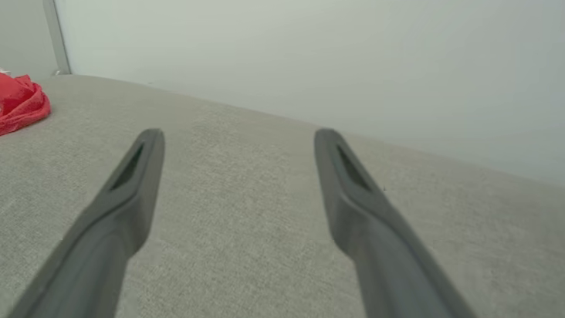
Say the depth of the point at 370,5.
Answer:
561 mm
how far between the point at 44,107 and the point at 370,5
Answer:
482 mm
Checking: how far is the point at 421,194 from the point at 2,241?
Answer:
350 mm
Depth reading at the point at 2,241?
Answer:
269 mm
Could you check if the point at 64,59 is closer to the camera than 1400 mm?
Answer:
yes
